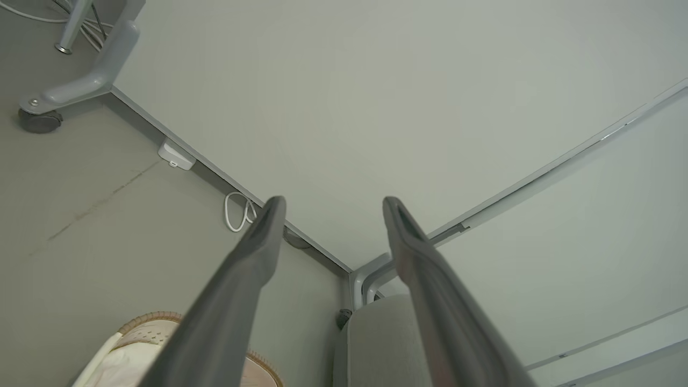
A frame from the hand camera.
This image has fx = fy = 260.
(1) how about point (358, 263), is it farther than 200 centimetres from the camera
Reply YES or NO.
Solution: NO
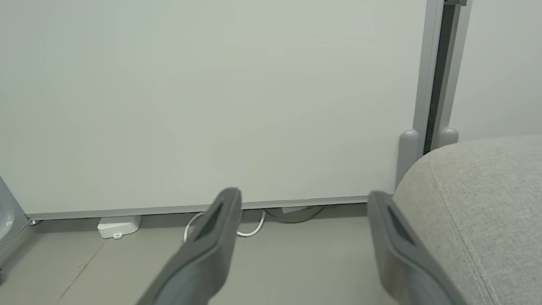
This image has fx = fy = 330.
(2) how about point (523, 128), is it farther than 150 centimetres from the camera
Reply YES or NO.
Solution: NO
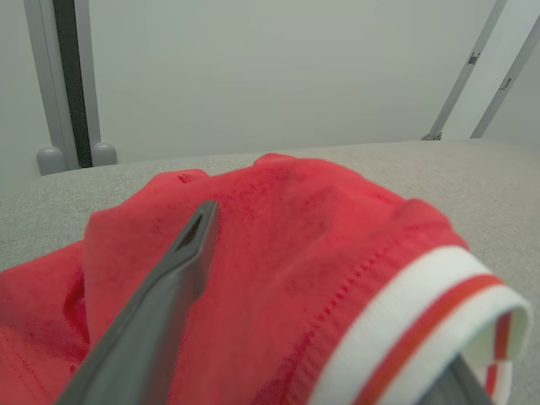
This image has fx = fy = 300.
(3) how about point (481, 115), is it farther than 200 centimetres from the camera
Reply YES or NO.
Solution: NO
